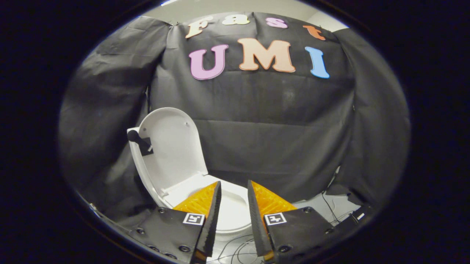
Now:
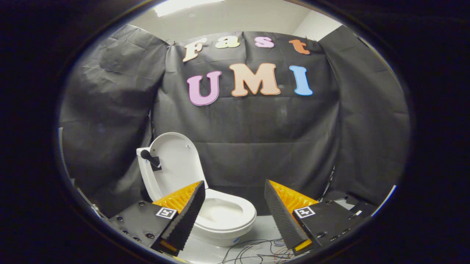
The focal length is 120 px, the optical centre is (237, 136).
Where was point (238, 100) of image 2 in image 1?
[247, 74]
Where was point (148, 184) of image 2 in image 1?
[140, 171]
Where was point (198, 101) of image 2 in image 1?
[200, 74]
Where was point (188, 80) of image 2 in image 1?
[191, 55]
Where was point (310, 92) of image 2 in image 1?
[327, 75]
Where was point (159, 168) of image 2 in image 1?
[150, 151]
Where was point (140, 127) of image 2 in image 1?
[135, 106]
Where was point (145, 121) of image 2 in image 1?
[141, 100]
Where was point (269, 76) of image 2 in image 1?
[283, 53]
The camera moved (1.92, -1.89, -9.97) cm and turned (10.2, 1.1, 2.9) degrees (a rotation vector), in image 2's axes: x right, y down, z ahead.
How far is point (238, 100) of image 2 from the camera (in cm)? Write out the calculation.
In image 1: (247, 74)
Lens distortion: too large to triangulate
Depth ~ 79.8 cm
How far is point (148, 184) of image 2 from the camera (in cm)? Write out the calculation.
In image 1: (140, 171)
Lens distortion: too large to triangulate
Depth ~ 39.8 cm
